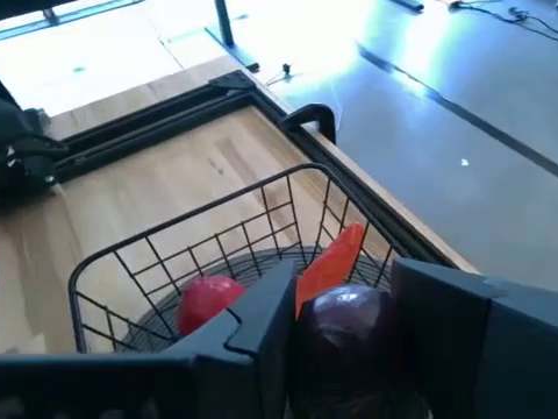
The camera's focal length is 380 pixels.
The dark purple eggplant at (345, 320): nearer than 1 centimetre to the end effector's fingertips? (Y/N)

N

